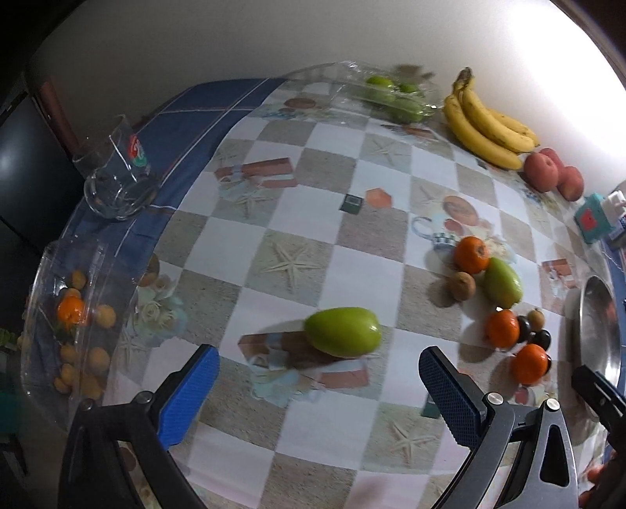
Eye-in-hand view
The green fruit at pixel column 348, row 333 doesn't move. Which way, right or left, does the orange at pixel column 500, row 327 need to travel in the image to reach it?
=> left
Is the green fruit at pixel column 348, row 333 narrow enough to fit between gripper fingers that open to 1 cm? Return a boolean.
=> False
